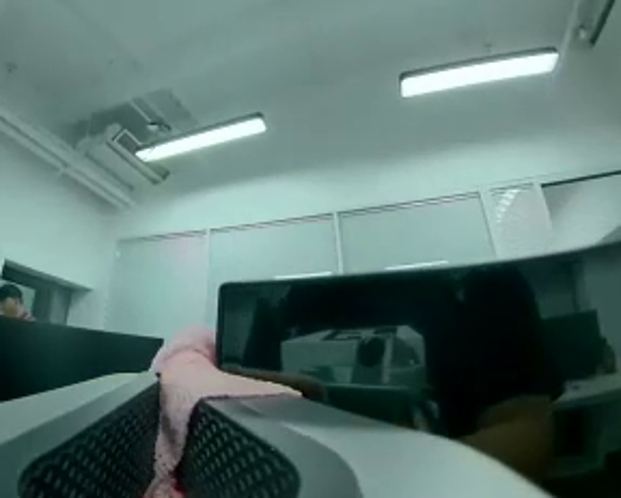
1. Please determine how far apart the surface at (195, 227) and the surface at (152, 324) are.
1.04 m
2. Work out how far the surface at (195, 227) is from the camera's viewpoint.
3.04 m
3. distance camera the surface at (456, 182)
2.71 m
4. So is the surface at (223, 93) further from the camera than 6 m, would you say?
nope
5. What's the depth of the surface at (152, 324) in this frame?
2.77 m
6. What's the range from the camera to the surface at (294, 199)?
2.93 m
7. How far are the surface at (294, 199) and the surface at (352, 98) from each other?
1.17 m
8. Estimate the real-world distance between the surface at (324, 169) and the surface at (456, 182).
1.09 m
